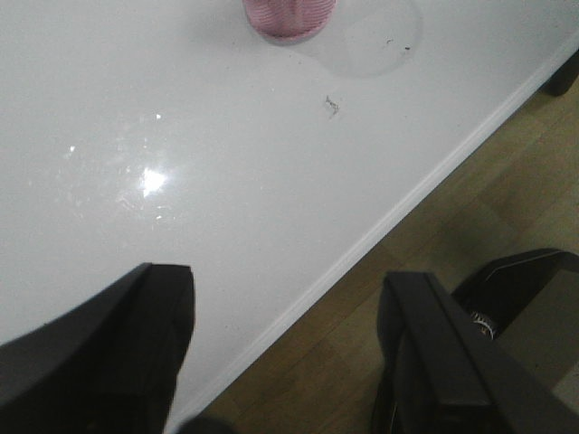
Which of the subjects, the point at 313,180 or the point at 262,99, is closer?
the point at 313,180

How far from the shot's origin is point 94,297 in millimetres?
92

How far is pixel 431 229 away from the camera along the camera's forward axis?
1072 mm

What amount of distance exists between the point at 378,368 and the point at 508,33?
0.85m

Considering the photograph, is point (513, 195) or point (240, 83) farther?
point (513, 195)

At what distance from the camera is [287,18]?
35.1 cm

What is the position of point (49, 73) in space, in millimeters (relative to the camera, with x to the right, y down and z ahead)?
(-219, -112, 407)

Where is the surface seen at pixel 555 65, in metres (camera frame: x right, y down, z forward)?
(0.196, -0.097, 0.332)

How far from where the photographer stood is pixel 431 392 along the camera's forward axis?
7.5cm

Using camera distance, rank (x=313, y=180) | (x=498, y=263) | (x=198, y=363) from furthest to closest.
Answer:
1. (x=498, y=263)
2. (x=313, y=180)
3. (x=198, y=363)

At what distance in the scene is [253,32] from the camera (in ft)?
1.26

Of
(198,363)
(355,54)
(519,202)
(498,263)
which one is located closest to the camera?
(198,363)

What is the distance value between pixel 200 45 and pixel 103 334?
34.8 centimetres

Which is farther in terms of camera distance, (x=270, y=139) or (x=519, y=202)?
(x=519, y=202)

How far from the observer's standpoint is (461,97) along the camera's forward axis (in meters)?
0.34

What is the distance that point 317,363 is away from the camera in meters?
1.04

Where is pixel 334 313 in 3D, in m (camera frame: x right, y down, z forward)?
(0.106, 0.280, 1.070)

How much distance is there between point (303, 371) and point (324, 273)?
2.648ft

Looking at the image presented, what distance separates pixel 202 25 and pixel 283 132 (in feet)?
0.43

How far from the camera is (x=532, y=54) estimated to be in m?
0.34

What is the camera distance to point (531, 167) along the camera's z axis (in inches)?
42.26

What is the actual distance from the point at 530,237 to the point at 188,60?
932 mm

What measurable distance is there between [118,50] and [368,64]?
0.22 m
